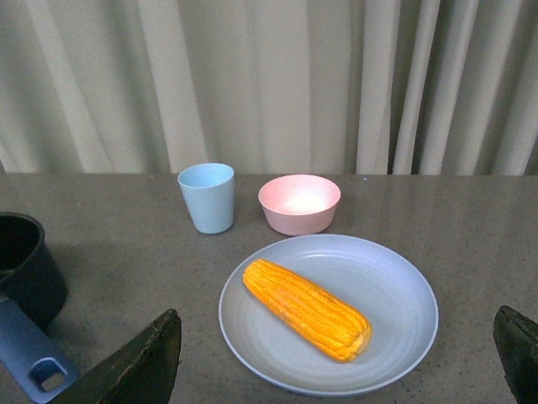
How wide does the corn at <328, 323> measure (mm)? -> About 50 millimeters.
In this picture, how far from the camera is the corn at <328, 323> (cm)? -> About 35.1 centimeters.
